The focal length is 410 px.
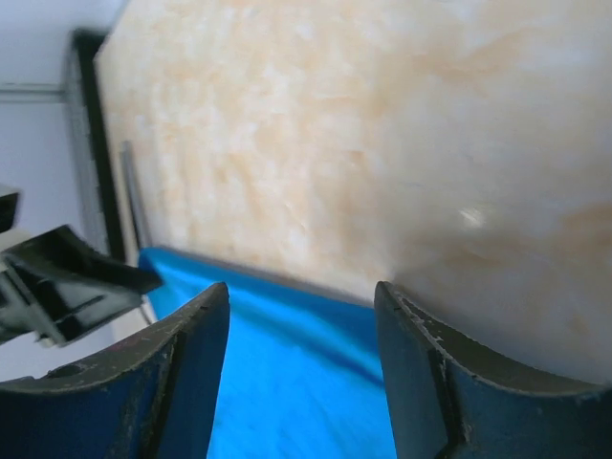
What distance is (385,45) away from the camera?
131mm

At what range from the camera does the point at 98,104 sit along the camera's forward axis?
1.785 feet

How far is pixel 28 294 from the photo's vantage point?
1.190 feet

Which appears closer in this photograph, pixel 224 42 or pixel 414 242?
pixel 414 242

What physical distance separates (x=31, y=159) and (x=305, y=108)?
817 mm

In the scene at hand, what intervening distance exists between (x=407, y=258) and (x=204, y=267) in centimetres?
20.4

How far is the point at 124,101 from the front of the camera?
44.4cm

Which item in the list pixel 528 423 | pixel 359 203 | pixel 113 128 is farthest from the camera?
pixel 113 128

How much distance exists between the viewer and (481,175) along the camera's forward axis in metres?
0.11

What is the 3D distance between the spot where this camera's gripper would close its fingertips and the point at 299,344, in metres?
0.07

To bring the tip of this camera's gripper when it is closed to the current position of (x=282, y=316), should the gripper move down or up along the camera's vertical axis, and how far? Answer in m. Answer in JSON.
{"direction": "down", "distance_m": 0.023}

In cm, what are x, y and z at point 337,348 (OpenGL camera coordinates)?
(1.3, -5.1, -17.7)

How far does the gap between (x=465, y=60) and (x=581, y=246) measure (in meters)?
0.06

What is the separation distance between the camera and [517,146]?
10.1 cm

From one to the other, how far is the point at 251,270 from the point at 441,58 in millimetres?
165

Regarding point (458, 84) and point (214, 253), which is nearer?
point (458, 84)

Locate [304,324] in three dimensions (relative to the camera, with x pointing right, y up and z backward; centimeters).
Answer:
(-0.1, -4.4, -19.3)

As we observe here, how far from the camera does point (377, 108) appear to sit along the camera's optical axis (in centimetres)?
13.8

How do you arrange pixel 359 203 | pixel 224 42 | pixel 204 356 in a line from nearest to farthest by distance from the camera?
1. pixel 204 356
2. pixel 359 203
3. pixel 224 42

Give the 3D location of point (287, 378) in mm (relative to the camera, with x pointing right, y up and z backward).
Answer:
(-10, -82, -227)

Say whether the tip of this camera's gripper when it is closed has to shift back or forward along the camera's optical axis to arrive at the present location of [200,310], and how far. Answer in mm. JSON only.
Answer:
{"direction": "back", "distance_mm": 39}

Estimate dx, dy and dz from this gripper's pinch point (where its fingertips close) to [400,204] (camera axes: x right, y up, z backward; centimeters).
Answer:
(3.3, 3.0, 1.2)

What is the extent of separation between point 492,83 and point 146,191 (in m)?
0.39

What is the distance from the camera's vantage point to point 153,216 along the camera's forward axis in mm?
425

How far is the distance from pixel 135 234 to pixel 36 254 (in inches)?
4.54

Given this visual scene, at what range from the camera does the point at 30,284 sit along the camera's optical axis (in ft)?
1.19

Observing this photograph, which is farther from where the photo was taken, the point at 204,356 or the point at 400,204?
the point at 400,204
